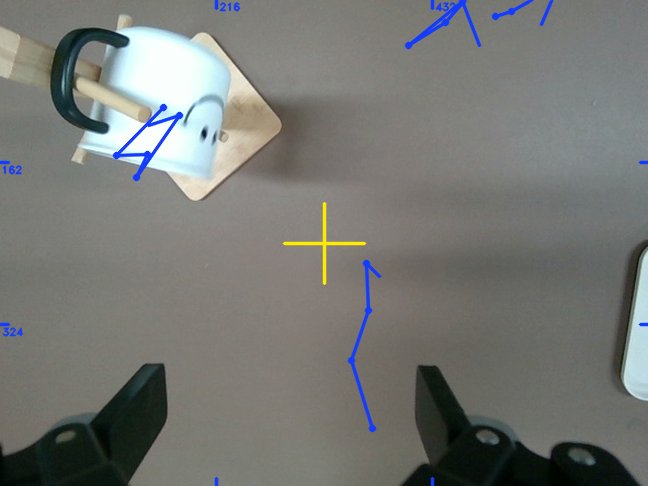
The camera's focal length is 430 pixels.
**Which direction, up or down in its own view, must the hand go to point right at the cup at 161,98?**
up

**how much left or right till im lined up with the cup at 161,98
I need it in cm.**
left 9.2 cm

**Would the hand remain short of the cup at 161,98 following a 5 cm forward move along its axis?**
yes

